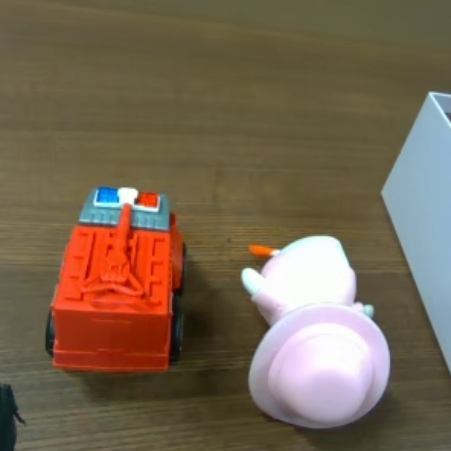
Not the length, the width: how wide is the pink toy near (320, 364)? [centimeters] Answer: I'd say 5.2 cm.
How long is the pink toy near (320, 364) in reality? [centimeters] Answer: close to 9.9 cm
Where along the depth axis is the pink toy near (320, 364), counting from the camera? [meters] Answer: I'd say 0.214 m.
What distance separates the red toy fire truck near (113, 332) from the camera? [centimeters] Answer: Its depth is about 20.3 cm.
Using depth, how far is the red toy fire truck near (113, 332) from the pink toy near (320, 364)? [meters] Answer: That's roughly 0.089 m.
